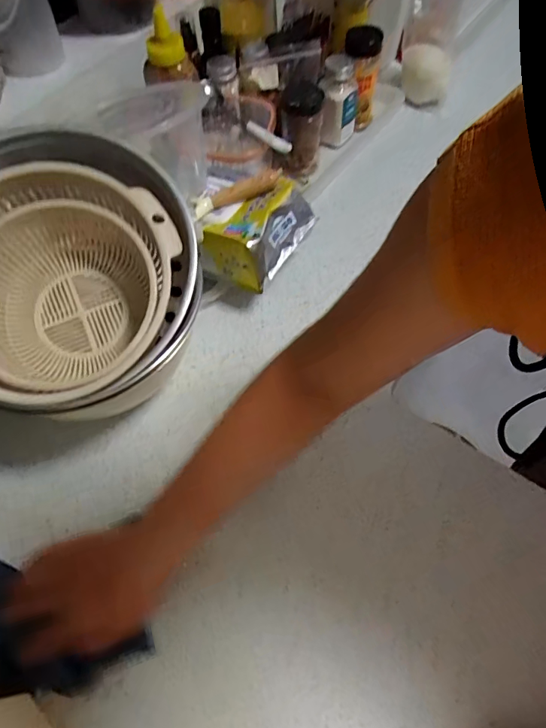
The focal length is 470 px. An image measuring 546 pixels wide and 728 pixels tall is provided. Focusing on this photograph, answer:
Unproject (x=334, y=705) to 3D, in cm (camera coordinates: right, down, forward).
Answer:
(5.1, 28.3, 39.0)

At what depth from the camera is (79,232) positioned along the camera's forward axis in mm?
464

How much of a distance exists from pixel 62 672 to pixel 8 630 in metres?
0.059

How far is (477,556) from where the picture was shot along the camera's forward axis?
434 mm

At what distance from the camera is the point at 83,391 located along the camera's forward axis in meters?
0.387

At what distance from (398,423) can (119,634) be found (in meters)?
0.324

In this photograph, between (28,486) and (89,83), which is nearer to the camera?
(28,486)

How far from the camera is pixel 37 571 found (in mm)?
415

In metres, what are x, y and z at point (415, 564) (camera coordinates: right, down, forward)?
(0.132, 0.185, 0.436)

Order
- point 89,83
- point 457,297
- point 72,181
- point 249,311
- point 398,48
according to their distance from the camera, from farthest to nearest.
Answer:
point 398,48
point 89,83
point 249,311
point 72,181
point 457,297

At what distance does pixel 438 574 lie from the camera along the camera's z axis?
0.430 metres

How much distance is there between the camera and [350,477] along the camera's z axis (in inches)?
18.66

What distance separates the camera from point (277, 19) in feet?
2.391

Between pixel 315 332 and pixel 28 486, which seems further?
pixel 28 486

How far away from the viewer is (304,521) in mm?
457

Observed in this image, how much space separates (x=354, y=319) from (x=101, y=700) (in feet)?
1.239

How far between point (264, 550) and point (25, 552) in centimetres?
23.3

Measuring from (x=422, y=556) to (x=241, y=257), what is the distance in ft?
1.162

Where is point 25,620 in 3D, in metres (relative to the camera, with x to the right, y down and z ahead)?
(-0.210, 0.218, 0.401)

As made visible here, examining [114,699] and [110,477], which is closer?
[114,699]

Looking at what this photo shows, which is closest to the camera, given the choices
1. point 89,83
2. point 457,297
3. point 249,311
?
point 457,297

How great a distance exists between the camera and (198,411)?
20.84 inches

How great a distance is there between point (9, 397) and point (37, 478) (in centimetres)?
15.2
